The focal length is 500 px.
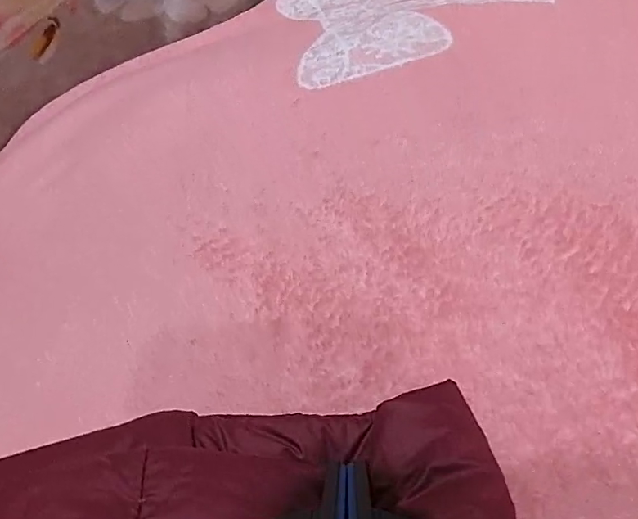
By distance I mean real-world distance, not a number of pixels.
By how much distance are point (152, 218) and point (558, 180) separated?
20.0 centimetres

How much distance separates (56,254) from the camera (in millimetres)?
286

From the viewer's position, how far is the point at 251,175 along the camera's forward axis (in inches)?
9.96

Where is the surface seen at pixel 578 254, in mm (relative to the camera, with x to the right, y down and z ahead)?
(83, -4, 147)

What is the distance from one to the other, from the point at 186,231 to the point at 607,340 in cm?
19.0

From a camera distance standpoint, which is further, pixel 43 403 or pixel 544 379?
pixel 43 403

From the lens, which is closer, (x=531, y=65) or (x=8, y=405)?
(x=8, y=405)

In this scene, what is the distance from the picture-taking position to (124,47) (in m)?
0.508

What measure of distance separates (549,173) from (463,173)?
3.5 centimetres

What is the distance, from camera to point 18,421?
0.197 m

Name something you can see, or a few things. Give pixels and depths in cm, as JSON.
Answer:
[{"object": "pink blanket", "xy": [594, 302], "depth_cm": 13.2}]

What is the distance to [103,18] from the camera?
0.470m

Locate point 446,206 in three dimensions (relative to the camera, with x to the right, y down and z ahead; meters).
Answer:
(0.047, -0.021, 0.184)

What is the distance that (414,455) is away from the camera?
111mm

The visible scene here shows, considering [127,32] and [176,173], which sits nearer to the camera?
[176,173]

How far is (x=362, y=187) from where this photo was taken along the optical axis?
0.694 ft

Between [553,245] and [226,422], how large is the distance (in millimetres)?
118

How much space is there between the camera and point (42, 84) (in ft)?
1.623
